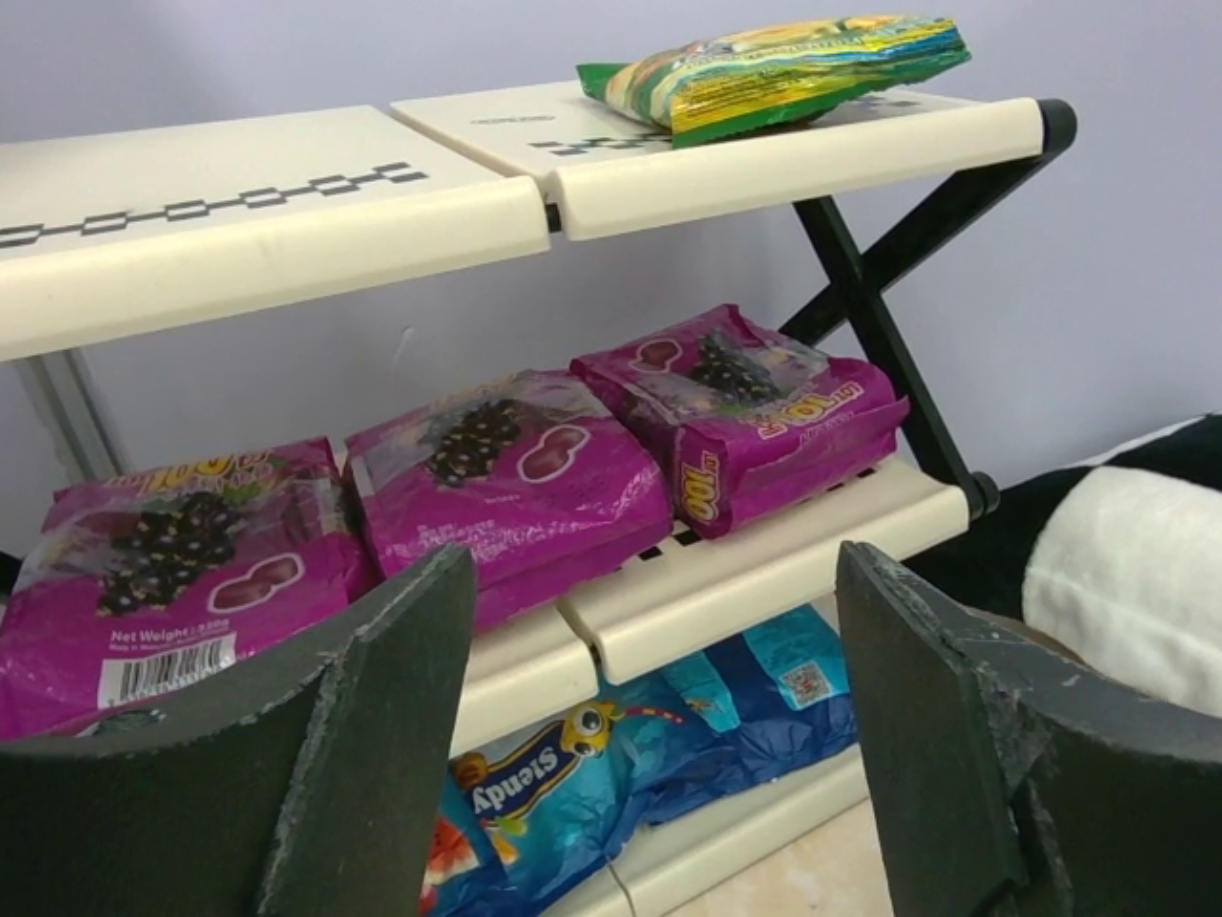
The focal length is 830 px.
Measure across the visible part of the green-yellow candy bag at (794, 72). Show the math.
True size ≈ 14.6 cm
Edge pixels: (616, 109), (961, 39)
Size in the image = sqrt((961 - 616)^2 + (109 - 39)^2) = 352 px
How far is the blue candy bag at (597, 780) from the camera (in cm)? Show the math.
True size ≈ 14.3 cm
Edge pixels: (489, 838), (703, 725)
Size in the image = sqrt((703 - 489)^2 + (838 - 725)^2) = 242 px
Distance = focal length * true size / size in the image = 830 * 14.3 / 242 = 49.0 cm
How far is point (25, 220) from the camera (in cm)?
27.2
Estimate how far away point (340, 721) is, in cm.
8.4
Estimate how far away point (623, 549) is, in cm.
38.0
